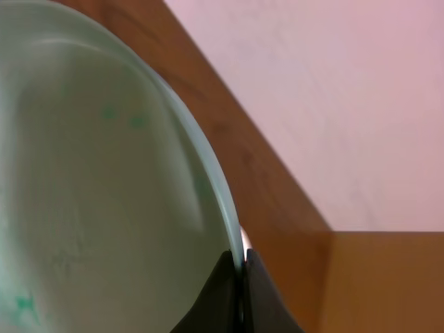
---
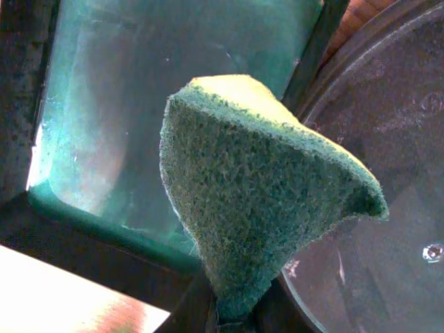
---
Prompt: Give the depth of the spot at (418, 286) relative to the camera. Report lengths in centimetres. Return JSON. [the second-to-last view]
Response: {"value_cm": 61.4}

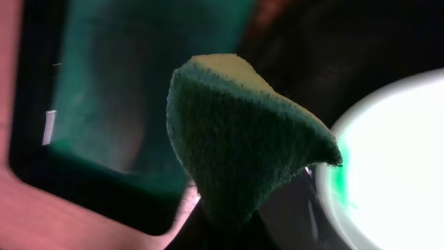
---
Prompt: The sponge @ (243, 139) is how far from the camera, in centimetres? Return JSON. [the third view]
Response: {"value_cm": 6.6}

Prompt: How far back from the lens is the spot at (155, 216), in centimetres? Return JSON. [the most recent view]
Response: {"value_cm": 26.4}

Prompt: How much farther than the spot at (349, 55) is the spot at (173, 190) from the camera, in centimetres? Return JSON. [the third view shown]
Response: {"value_cm": 6.1}

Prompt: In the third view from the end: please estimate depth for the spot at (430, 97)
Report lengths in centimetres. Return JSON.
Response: {"value_cm": 43.3}

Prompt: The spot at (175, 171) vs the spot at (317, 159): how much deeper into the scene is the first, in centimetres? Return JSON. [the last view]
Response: {"value_cm": 18.7}

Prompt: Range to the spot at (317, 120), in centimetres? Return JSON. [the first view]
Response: {"value_cm": 55.0}

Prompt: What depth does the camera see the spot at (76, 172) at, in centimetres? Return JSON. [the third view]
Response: {"value_cm": 27.3}

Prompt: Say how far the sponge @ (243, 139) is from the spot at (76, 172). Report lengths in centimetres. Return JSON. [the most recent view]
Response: {"value_cm": 27.8}

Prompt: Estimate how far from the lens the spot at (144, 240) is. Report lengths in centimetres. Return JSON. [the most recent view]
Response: {"value_cm": 29.1}

